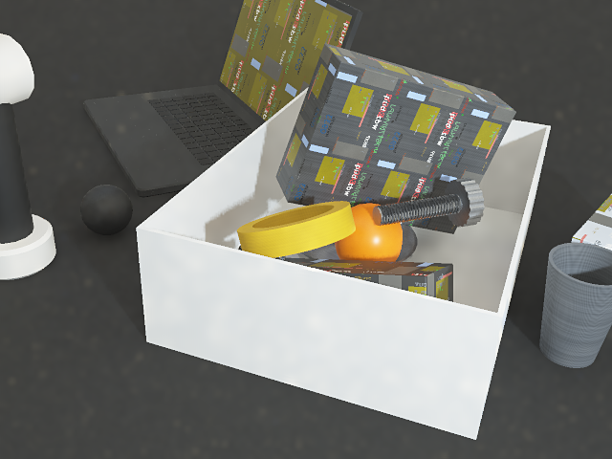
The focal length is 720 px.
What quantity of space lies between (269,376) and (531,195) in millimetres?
295

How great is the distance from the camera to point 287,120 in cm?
86.4

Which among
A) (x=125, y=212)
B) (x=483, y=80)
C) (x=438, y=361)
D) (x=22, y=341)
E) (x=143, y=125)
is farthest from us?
(x=483, y=80)

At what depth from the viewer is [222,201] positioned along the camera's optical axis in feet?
2.420

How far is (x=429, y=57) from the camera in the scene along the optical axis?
1470 mm

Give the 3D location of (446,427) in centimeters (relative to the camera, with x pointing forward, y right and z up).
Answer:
(57.4, 11.2, -15.8)

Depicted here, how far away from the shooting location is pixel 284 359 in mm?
604

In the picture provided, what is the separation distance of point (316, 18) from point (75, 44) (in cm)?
67.5

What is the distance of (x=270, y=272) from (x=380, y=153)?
0.707 ft

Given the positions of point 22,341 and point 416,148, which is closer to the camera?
point 22,341

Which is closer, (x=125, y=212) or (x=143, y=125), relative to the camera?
(x=125, y=212)

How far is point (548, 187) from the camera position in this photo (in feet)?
3.173

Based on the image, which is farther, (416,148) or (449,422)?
(416,148)

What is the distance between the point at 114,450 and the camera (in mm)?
545

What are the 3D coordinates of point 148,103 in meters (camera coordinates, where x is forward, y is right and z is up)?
(1.149, -0.251, 0.200)

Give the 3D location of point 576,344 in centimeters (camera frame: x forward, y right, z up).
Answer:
(63.2, 23.7, -10.1)

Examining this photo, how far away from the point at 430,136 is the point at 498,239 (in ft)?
0.595

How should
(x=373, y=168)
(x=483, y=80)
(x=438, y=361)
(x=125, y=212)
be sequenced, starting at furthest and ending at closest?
1. (x=483, y=80)
2. (x=125, y=212)
3. (x=373, y=168)
4. (x=438, y=361)

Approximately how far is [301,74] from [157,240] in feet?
1.588

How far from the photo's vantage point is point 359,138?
70.6 cm

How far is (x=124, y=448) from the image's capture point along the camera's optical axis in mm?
547

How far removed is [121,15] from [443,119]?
116.9 centimetres

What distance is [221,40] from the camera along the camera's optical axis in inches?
59.90
